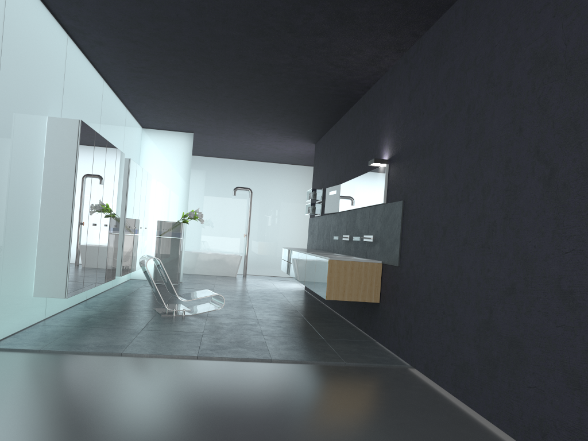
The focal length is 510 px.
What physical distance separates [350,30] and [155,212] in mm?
8121

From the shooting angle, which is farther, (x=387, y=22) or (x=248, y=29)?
(x=248, y=29)

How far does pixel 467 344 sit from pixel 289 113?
6.87 metres

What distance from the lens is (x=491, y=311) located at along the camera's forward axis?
157 inches

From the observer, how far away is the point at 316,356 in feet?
18.8

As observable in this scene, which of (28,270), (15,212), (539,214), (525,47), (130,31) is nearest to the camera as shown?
(539,214)

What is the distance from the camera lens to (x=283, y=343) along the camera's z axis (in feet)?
20.7

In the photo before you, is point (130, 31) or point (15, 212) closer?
point (15, 212)

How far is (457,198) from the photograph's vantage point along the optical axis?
473 cm

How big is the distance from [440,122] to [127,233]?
6630mm

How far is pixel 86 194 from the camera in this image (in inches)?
266

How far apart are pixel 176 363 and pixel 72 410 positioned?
1516 mm

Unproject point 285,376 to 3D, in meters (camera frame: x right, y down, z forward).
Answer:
(-0.08, 1.38, 4.87)

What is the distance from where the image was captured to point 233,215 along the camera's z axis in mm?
16779

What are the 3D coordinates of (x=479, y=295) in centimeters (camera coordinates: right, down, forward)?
(153, 53, 420)

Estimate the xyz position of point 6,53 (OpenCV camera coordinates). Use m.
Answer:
(-2.84, -1.76, 5.02)

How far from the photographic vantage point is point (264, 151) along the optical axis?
1487 cm

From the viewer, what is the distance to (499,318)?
12.7 ft

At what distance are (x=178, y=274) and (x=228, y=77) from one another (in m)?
5.48

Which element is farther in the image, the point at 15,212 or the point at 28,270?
the point at 28,270

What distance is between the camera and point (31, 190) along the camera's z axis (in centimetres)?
591

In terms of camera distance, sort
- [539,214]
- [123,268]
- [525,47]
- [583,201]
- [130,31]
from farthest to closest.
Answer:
[123,268] > [130,31] > [525,47] > [539,214] > [583,201]

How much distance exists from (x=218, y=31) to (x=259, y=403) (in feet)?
14.8
